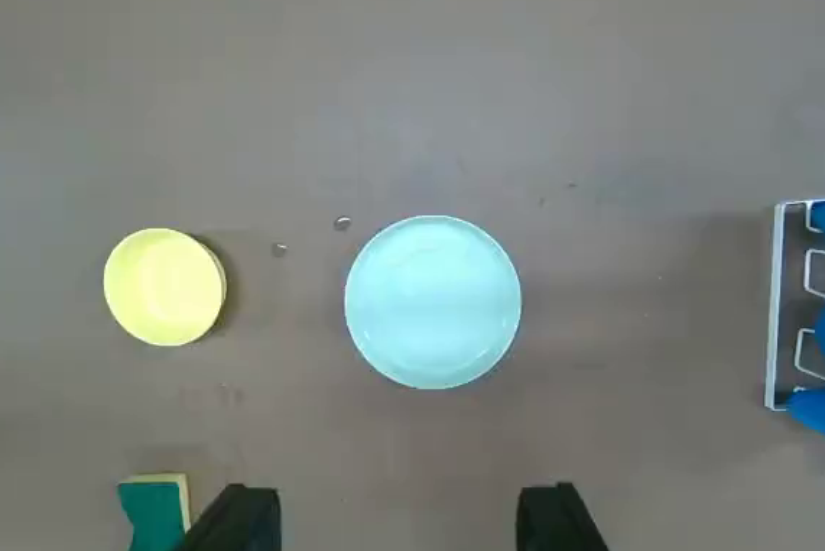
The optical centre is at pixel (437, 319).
Can you work out the 3D position of the sponge relative to the camera? Please use x forward, y right, z up and give the numbers in centimeters. Answer: [62.0, -31.6, -20.3]
